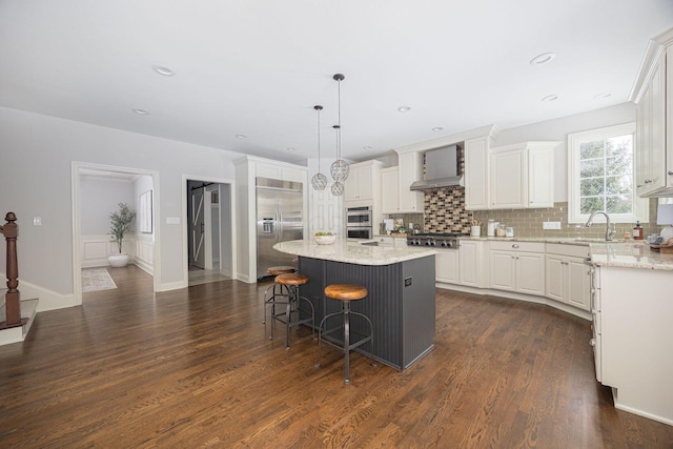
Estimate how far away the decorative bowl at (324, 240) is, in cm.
326.4
